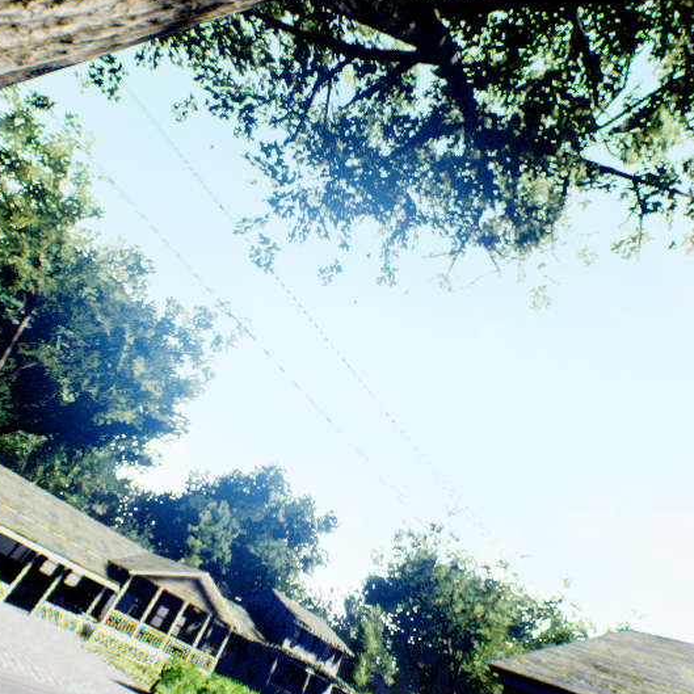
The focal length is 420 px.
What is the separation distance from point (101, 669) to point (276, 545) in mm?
41500

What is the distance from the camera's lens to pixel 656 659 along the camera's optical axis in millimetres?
5546

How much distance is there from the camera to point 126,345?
23812 millimetres

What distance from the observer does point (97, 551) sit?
30.3 metres

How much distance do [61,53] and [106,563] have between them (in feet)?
124

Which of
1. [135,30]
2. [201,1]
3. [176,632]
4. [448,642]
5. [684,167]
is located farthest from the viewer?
[448,642]

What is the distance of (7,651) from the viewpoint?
15015 millimetres

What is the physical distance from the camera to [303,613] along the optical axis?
50.2m

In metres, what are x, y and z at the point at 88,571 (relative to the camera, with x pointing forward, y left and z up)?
(26.34, 17.05, -14.85)

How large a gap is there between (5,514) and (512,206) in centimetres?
3305

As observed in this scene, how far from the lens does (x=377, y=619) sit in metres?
74.5

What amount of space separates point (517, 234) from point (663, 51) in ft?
12.8

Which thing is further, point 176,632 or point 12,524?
point 176,632

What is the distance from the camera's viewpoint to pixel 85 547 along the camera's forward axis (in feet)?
97.0

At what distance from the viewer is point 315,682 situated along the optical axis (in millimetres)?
46503

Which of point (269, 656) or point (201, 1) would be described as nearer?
point (201, 1)

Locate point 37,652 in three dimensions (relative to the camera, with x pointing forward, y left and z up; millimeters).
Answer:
(17140, 13491, -13347)

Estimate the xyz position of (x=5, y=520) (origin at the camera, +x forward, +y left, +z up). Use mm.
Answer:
(24634, 20985, -10724)

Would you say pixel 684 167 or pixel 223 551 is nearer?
pixel 684 167

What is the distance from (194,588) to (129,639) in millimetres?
5187

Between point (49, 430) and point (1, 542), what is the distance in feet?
75.4

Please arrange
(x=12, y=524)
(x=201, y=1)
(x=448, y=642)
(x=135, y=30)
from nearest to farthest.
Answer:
(x=135, y=30)
(x=201, y=1)
(x=12, y=524)
(x=448, y=642)

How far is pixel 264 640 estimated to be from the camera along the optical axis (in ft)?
139
